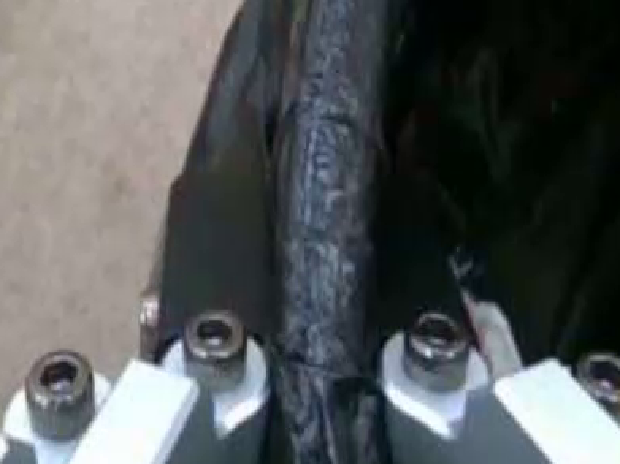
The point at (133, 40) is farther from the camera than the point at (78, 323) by 0.085 m.
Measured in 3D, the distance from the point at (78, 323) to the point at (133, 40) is 0.174 m.
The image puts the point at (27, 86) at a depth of 0.540 m.
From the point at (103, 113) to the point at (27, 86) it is 0.059 m.
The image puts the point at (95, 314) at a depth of 0.486 m.
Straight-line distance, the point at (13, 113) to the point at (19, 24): 0.061 m.
